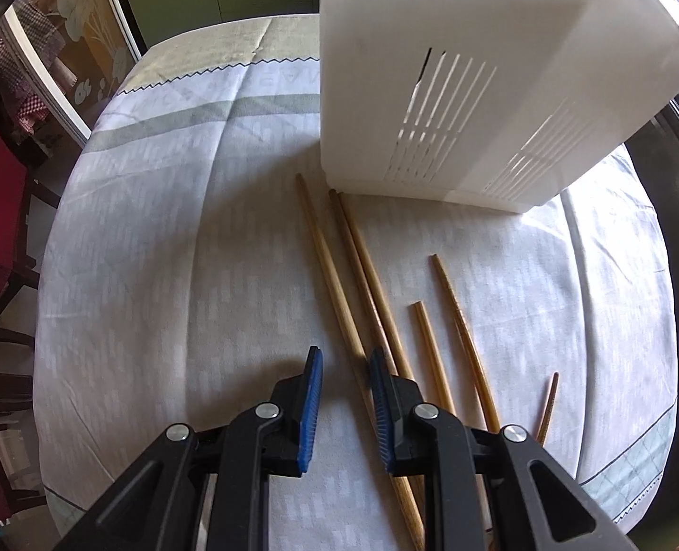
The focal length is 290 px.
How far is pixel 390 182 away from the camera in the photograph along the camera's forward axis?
13.8 centimetres

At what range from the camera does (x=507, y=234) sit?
15.3 cm

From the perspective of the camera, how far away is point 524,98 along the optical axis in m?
0.071

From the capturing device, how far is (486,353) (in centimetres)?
13.4

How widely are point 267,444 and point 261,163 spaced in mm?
145

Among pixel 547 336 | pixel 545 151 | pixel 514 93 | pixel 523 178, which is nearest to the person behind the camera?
pixel 514 93

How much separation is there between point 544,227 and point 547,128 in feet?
0.319

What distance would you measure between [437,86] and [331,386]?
0.421ft

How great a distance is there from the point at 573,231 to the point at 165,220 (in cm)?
27.0

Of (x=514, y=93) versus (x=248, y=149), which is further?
(x=248, y=149)

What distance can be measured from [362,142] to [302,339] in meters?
0.091

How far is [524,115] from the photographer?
0.079 metres

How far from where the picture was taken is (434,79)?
0.074 m

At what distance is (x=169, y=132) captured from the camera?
164 mm

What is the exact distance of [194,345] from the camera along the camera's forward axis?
5.04 inches

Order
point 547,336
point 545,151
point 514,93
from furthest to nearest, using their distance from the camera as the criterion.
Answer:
point 547,336 > point 545,151 > point 514,93

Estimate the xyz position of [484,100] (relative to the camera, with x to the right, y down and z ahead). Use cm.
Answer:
(4.9, -6.1, 7.8)

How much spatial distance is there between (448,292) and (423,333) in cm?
2.5

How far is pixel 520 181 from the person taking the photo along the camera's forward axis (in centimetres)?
12.1

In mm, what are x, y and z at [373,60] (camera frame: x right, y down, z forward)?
(10, -65, 70)

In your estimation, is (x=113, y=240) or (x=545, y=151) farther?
(x=113, y=240)

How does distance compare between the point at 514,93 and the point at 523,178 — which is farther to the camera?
the point at 523,178

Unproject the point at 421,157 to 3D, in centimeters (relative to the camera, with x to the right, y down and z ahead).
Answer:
(3.5, -5.1, 11.5)
